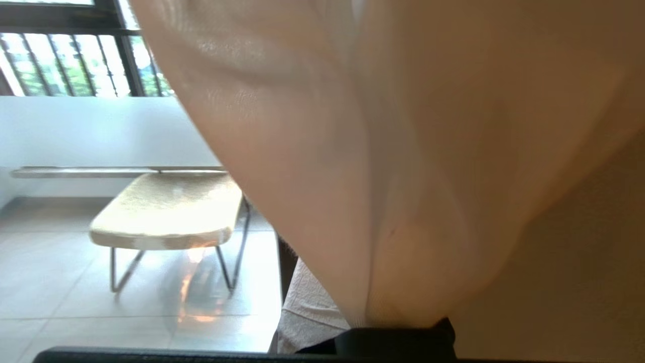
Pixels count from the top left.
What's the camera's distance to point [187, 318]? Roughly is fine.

1.3 meters

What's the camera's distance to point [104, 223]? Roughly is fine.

1.2 meters

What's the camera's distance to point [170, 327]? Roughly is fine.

1.3 meters

